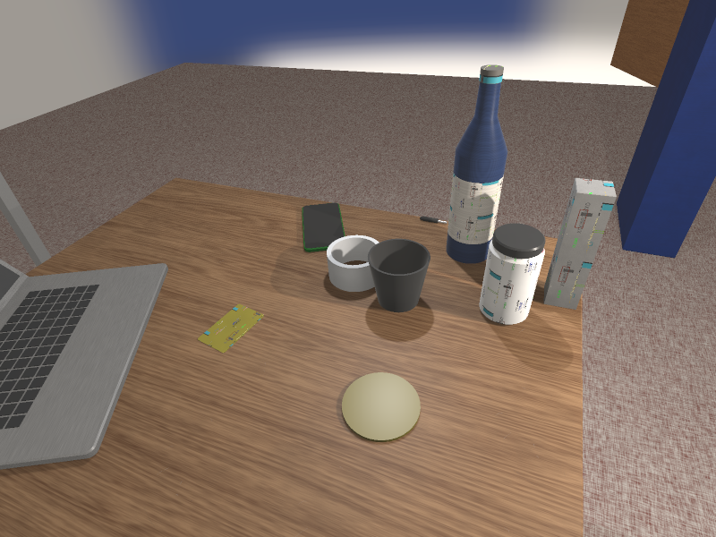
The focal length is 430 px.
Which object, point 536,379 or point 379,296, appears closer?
point 536,379

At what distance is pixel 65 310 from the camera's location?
2.195 ft

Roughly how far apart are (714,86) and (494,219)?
1.577 meters

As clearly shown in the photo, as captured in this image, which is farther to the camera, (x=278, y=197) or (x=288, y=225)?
(x=278, y=197)

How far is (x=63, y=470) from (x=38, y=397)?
115mm

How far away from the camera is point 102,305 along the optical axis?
0.675m

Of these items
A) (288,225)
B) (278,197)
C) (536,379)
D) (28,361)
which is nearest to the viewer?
(536,379)

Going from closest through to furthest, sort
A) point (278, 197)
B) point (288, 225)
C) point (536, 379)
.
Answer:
point (536, 379) < point (288, 225) < point (278, 197)

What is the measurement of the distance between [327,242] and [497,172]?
1.041 feet

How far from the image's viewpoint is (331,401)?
531 millimetres

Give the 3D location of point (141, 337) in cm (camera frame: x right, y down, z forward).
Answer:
(-31.4, 10.1, 62.9)

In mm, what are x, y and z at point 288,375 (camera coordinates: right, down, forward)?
(-91, 140, 566)

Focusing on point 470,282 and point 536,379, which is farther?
point 470,282

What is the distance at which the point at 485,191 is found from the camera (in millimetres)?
650

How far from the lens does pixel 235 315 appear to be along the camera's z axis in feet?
2.163

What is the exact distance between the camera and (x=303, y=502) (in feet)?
1.438

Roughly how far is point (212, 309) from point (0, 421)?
0.281 meters

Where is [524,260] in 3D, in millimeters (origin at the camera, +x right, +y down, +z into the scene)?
(209, -10, 546)

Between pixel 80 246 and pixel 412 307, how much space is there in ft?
2.130

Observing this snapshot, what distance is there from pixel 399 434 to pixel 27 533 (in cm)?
38.5

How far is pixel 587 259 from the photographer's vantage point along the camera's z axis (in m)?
0.582

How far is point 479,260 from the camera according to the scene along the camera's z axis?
0.732 m

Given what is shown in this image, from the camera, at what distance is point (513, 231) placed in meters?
0.569
